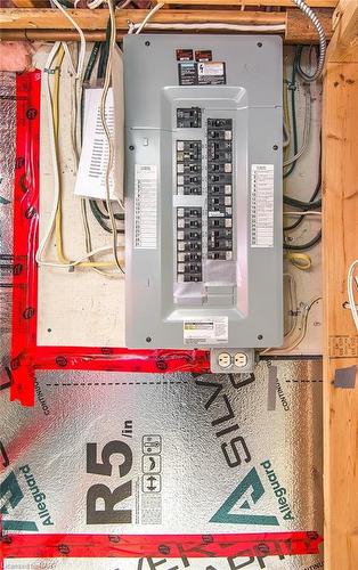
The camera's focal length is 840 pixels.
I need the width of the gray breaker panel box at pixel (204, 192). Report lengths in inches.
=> 14.4 in.
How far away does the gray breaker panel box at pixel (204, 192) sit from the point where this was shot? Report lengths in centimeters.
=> 200.6 cm.
